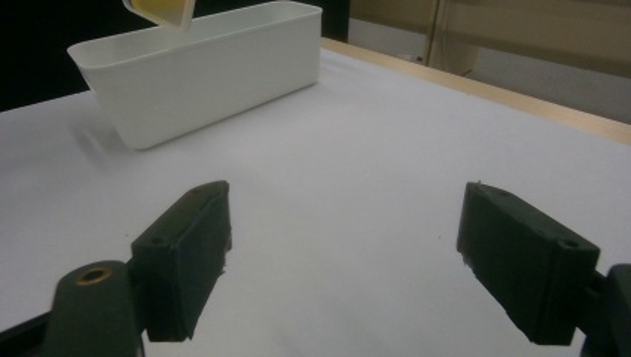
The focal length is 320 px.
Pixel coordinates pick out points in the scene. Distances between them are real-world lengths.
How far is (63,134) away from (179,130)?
0.144 meters

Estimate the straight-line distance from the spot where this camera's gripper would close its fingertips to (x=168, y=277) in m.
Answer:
0.063

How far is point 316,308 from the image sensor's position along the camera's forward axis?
202mm

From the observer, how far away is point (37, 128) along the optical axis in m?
0.380

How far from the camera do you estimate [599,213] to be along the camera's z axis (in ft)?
0.819

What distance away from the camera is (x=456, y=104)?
1.297 ft

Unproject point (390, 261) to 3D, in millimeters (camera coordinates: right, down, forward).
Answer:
(54, 57, 227)

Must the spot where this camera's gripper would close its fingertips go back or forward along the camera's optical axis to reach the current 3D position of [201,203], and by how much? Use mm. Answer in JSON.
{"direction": "back", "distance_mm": 31}

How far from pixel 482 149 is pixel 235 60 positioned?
27.4 centimetres

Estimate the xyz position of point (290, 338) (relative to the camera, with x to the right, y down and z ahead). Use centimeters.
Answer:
(-1.4, 9.4, 18.9)

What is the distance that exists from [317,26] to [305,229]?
10.63 inches

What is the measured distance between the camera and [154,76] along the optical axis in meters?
0.305

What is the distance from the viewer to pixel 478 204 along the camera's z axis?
85 millimetres

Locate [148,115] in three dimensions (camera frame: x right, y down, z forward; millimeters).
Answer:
(-166, -64, 321)

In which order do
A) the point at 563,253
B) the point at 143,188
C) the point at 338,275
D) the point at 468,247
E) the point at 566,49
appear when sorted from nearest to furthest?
the point at 563,253 < the point at 468,247 < the point at 338,275 < the point at 143,188 < the point at 566,49

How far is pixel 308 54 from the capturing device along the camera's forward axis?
40.9 centimetres

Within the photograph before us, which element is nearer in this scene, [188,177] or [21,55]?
[188,177]

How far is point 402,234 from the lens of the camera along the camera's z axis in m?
0.245

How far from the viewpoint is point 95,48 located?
341 mm

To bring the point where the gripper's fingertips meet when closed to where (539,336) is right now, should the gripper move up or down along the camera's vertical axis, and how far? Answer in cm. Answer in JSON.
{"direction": "down", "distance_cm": 2.7}

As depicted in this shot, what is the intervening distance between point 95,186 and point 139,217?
0.230 feet

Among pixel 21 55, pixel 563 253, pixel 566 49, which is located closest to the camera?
pixel 563 253

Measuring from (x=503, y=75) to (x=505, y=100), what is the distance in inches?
75.66

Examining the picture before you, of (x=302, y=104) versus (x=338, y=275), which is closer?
(x=338, y=275)

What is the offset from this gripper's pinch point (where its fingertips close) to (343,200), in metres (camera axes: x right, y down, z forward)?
(0.015, 0.009, 0.163)

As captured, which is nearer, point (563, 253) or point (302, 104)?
point (563, 253)

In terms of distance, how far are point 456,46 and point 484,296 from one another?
191.3 cm
